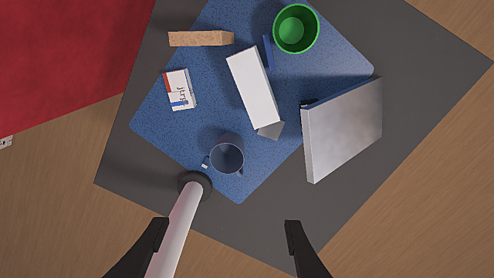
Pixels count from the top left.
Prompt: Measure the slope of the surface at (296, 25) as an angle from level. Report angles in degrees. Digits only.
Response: 0

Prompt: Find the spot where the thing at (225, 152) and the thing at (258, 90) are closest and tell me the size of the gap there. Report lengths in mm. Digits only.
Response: 59

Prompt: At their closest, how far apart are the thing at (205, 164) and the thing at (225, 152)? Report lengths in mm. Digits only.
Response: 32

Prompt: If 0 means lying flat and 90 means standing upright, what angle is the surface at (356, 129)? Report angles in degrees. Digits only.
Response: 42

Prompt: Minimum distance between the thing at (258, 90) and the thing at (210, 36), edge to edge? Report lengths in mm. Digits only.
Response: 19

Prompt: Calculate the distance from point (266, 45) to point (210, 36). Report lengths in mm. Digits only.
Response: 136

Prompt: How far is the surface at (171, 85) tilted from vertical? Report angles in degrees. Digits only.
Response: 90

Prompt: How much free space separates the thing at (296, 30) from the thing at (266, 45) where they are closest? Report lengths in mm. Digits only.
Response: 10

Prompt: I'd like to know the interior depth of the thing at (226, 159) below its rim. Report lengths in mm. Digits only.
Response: 77

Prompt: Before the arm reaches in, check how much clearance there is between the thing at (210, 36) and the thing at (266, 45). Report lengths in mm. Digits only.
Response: 57

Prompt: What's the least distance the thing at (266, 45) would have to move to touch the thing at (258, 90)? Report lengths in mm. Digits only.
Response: 10

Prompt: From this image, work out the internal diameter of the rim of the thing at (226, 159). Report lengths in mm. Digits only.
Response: 70

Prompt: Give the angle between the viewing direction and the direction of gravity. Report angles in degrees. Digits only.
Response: 23

